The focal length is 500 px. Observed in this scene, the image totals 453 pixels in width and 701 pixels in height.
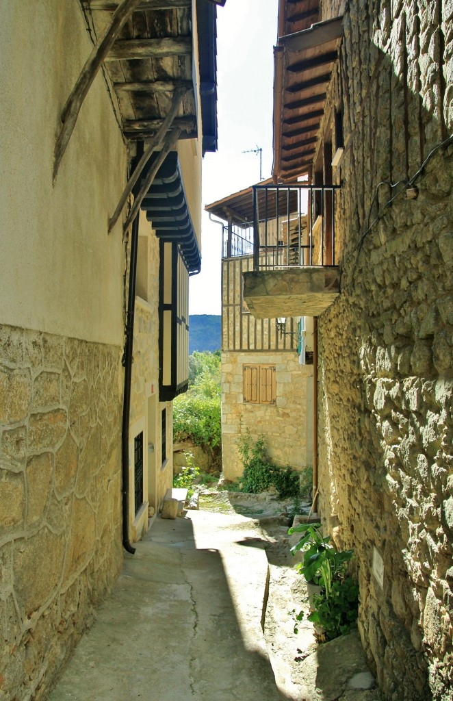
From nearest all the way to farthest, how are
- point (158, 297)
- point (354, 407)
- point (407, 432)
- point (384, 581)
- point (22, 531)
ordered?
point (22, 531) < point (407, 432) < point (384, 581) < point (354, 407) < point (158, 297)

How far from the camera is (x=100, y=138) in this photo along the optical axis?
145 inches

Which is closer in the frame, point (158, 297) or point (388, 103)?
point (388, 103)

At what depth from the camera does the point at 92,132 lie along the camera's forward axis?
3.42 m

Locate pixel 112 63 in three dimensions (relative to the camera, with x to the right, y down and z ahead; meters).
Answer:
(-0.84, -2.11, 3.67)

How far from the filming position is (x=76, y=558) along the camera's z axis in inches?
123

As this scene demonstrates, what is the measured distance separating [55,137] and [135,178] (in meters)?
1.61

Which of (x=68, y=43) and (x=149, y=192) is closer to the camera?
(x=68, y=43)

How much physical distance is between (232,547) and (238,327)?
27.8 ft

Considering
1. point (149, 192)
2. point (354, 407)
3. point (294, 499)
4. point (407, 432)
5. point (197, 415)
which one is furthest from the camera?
point (197, 415)

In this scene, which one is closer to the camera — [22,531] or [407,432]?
[22,531]

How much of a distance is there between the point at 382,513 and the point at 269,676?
1.22 metres

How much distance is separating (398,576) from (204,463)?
49.2ft

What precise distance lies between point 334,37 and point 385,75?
195 cm

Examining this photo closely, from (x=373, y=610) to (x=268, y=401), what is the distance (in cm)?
1016

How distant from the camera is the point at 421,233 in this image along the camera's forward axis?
2432 millimetres

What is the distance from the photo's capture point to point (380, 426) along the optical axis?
10.9 ft

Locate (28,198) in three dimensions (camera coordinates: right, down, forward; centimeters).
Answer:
(-87, -67, 220)

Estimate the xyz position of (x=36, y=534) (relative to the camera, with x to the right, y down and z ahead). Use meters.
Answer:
(-0.90, 0.88, 2.37)

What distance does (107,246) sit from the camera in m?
3.99

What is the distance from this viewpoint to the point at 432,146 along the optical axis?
89.6 inches

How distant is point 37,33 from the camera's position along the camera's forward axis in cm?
230

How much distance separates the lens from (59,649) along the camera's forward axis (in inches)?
108
